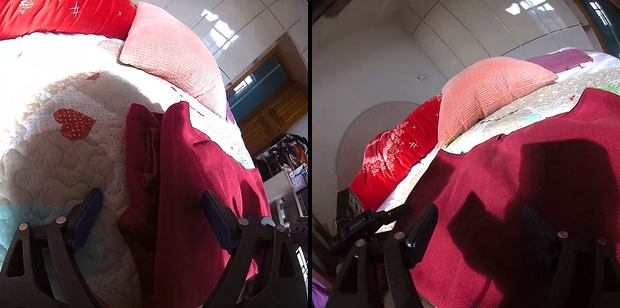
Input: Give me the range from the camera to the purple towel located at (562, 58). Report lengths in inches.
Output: 15.8 inches
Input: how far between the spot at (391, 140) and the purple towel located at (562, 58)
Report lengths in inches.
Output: 31.5 inches
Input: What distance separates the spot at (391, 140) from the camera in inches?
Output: 23.1 inches
